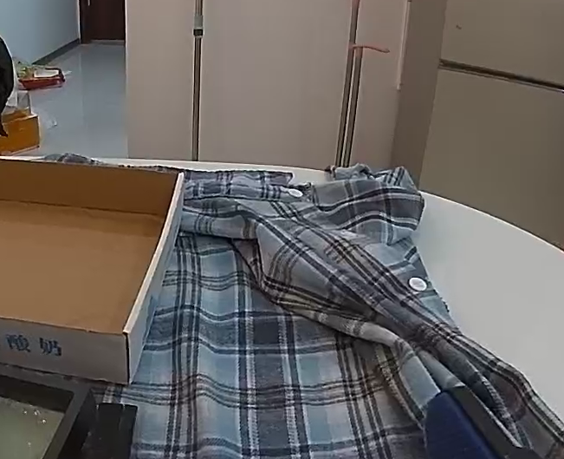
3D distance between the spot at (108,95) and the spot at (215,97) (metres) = 1.5
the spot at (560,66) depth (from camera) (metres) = 1.2
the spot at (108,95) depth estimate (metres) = 3.0
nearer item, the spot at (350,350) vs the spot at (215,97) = spot at (350,350)
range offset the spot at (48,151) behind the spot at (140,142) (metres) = 0.4
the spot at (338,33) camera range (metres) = 1.6
